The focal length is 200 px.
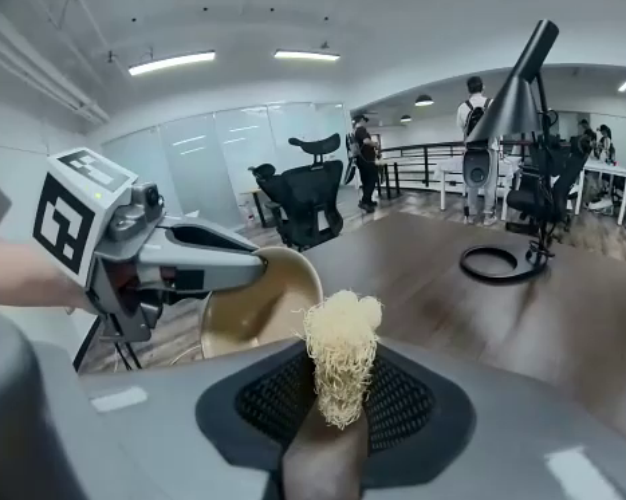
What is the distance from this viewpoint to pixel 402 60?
2.647 meters

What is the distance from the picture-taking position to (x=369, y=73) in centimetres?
339.0

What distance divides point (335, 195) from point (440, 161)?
1.957 metres

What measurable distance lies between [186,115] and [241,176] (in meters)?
1.562

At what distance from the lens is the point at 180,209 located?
11.395ft

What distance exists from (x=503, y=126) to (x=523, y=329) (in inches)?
13.46

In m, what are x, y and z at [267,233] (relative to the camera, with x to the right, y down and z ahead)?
(-0.789, -0.273, 3.501)

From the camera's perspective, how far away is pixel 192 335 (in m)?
1.489

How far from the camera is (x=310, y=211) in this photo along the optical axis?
1.587 meters

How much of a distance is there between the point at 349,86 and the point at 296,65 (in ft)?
4.625

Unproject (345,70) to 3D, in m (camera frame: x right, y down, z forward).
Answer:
(0.643, -4.330, 3.827)

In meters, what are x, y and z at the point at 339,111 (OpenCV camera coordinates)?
(0.580, -3.398, 4.340)

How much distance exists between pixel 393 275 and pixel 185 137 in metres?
4.287

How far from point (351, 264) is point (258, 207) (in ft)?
12.028

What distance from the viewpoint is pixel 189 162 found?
3.339 m

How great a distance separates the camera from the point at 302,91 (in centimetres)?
378.3

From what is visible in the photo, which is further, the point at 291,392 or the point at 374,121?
the point at 374,121

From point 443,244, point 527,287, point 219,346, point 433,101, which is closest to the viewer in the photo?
point 219,346

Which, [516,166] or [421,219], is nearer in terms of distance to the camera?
[421,219]

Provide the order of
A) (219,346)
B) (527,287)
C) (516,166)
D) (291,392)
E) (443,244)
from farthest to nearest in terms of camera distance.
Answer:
(516,166)
(443,244)
(527,287)
(219,346)
(291,392)

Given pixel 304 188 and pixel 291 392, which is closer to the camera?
pixel 291 392

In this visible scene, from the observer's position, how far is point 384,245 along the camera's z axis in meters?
0.559

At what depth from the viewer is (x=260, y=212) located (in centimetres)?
388.5
